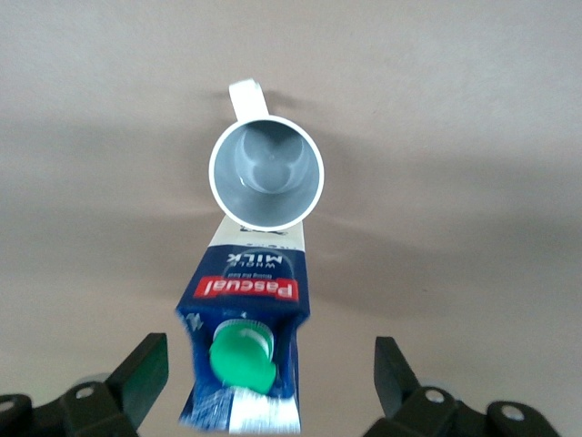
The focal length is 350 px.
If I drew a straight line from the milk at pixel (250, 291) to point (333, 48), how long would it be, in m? Roughly 0.233 m in a straight line.
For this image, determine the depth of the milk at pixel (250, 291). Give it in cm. Close to 19.9 cm.
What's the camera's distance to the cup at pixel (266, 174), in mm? It's roughly 344 mm from the lens.
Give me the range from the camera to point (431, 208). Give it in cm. I'd say 36.1 cm.
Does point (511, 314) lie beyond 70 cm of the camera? Nope
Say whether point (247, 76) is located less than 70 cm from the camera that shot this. Yep
